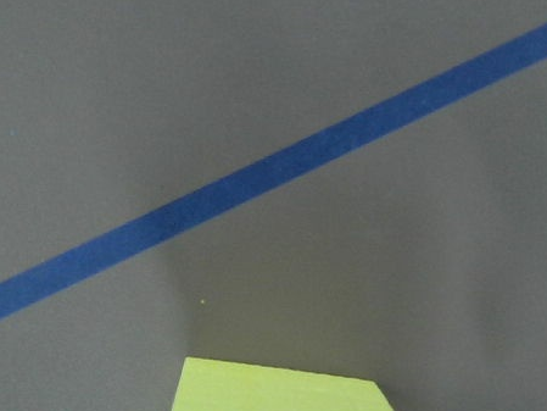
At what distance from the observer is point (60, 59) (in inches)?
6.55

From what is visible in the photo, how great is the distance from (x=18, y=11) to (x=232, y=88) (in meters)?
0.066

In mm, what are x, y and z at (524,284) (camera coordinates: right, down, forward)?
(82, 26, 185)

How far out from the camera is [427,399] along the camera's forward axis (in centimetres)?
18.5

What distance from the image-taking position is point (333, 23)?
172 millimetres

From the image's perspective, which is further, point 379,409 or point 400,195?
point 400,195

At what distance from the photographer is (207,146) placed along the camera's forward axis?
0.565ft

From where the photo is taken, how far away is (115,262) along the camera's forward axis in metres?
0.173

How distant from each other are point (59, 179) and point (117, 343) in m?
0.053

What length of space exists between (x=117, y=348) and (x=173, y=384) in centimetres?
2.1

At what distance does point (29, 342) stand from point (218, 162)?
0.260ft

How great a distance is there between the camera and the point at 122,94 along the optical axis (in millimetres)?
169

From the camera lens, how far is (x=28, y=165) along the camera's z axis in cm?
16.8

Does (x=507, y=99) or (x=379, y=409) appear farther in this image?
(x=507, y=99)

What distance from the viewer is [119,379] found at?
0.176 metres

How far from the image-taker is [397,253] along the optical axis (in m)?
0.180

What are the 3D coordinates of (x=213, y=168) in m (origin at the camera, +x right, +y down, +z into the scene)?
(-0.018, -0.011, 0.173)

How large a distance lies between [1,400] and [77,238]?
55 mm

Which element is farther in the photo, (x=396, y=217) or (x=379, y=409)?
(x=396, y=217)

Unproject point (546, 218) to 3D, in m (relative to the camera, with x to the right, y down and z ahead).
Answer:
(0.088, 0.004, 0.183)

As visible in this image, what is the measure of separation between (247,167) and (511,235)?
88mm
